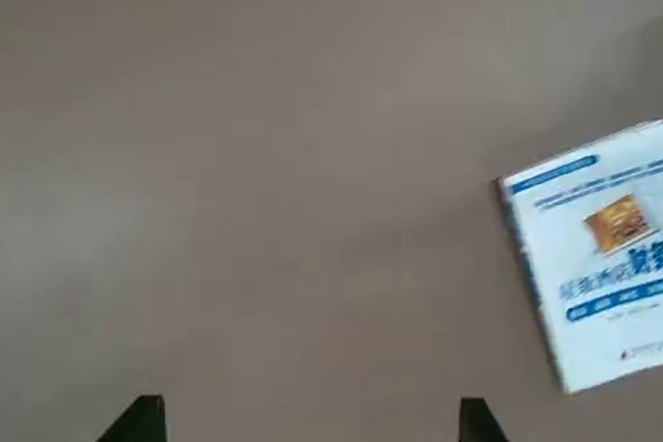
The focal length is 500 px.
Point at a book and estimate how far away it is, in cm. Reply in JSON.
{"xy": [621, 257], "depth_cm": 49.4}
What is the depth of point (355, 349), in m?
0.504
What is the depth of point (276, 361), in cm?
49.7
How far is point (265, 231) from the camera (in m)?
0.480
